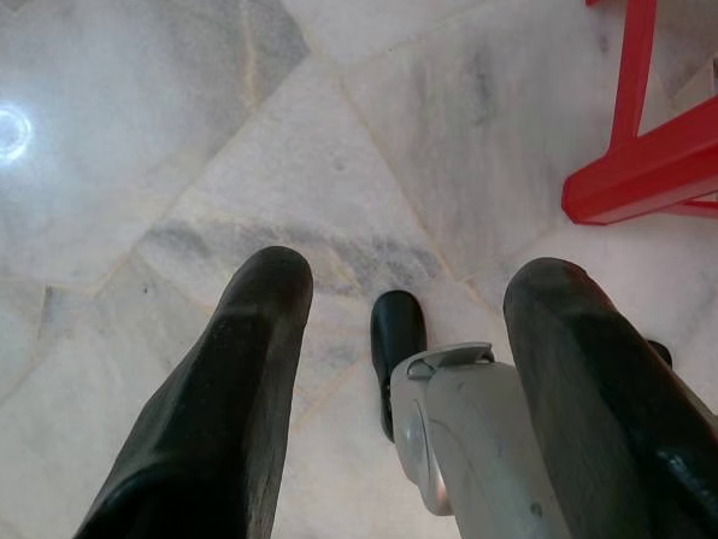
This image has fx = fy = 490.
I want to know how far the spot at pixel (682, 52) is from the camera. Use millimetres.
Around 643 mm.
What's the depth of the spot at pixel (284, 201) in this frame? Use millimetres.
Around 651 mm.
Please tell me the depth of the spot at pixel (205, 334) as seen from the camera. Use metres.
Around 0.072 m.
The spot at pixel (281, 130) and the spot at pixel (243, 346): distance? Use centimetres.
Around 62.1 cm.
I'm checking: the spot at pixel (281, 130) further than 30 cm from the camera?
Yes.
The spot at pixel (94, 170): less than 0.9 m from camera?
Yes.
